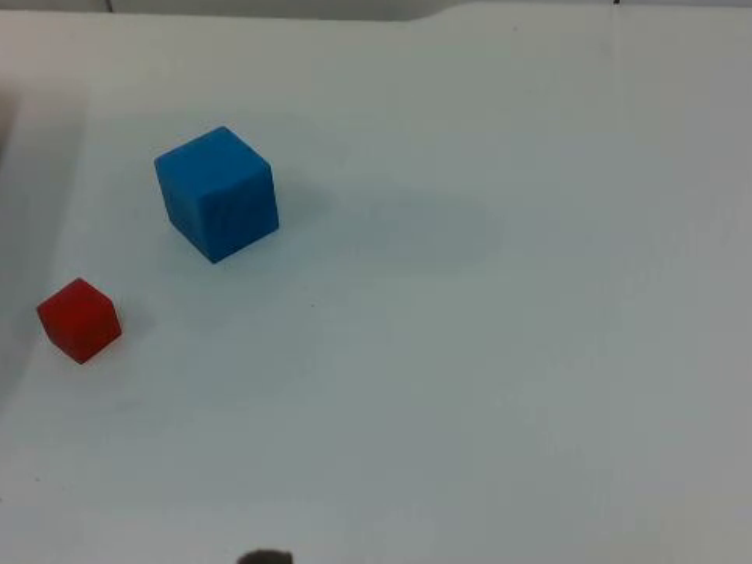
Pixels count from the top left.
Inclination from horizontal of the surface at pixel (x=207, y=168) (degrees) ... 0 degrees
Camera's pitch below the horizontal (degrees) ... 45 degrees
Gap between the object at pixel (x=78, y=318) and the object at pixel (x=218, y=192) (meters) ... 0.066 metres
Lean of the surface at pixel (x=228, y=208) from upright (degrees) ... 1 degree
